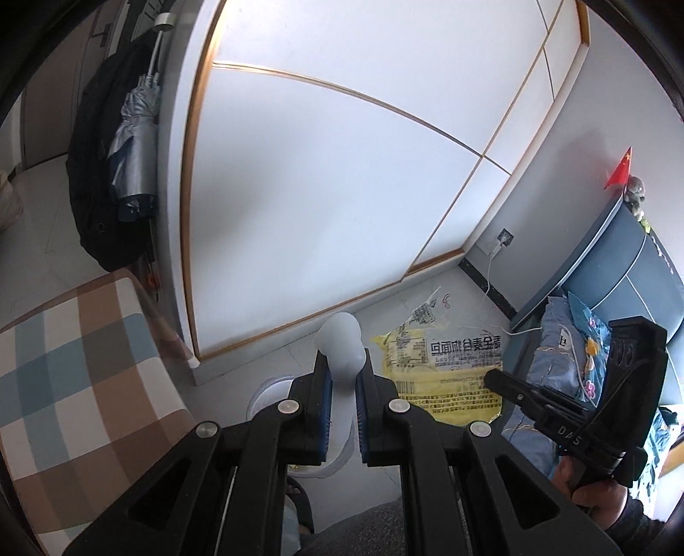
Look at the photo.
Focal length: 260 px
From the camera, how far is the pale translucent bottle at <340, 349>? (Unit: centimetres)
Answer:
10.1 cm
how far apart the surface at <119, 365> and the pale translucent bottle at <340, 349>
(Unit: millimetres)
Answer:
256 mm
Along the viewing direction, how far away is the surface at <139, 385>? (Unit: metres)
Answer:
0.195 m
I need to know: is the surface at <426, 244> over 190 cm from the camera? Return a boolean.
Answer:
False
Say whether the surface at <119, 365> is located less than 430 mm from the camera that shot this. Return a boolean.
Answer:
True
